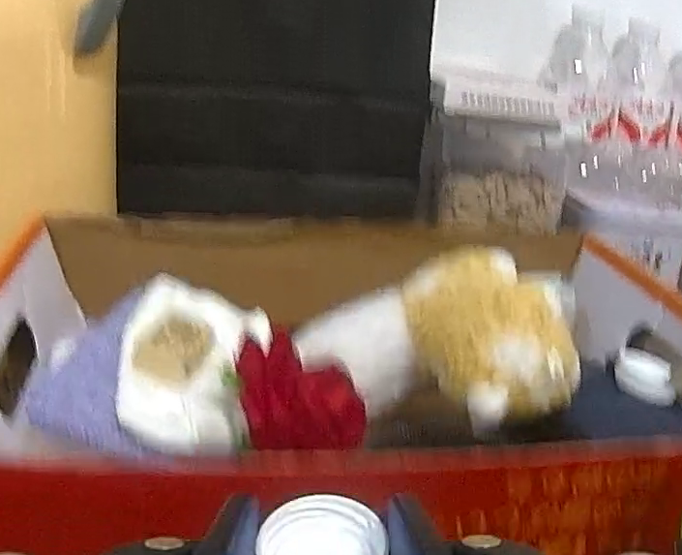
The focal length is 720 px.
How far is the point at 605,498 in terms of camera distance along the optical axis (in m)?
0.214

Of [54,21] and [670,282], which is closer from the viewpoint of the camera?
[54,21]

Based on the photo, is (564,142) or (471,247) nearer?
(471,247)

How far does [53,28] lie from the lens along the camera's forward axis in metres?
0.373

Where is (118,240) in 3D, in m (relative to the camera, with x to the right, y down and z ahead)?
(-0.123, -0.021, 0.388)

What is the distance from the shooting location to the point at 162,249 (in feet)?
1.293

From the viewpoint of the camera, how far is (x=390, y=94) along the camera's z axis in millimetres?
536

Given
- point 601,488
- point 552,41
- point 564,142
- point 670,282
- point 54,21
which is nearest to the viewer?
point 601,488

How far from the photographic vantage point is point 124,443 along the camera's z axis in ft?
0.744

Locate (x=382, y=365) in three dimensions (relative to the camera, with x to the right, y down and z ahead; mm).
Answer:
(18, 38, 310)

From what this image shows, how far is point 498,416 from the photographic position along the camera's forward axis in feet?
0.853

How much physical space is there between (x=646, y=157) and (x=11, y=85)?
544 millimetres

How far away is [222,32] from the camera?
0.519 m

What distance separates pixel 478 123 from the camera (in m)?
0.523

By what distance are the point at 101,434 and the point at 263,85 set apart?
36.2 cm

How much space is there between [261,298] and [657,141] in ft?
1.419

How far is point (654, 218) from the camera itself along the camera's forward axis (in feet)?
1.874

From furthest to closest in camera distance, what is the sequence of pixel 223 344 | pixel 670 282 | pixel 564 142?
pixel 670 282, pixel 564 142, pixel 223 344

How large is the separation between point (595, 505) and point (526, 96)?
14.20 inches

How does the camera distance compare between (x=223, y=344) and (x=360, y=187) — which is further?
(x=360, y=187)

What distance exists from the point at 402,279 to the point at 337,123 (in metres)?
0.170

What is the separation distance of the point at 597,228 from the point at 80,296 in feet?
1.323

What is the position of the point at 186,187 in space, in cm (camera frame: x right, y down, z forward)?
(-11.9, -7.0, 54.8)
